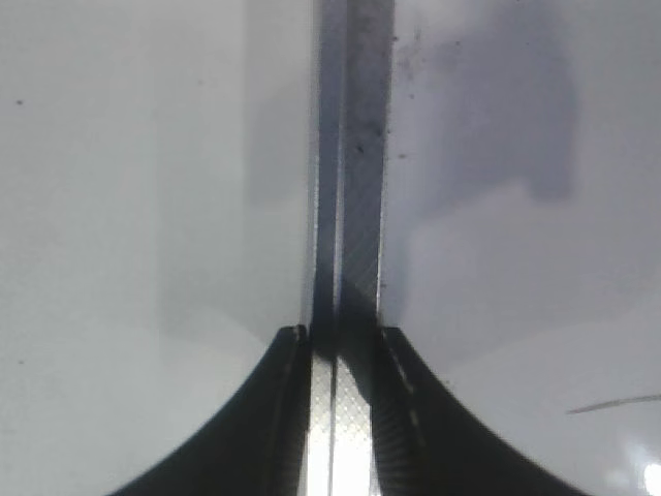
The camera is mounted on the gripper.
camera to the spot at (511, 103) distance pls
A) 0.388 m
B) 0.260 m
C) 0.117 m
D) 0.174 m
C
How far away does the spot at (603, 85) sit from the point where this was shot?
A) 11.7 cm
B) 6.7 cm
A
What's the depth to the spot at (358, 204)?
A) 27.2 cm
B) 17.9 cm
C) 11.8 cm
C
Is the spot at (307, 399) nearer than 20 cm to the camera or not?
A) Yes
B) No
A
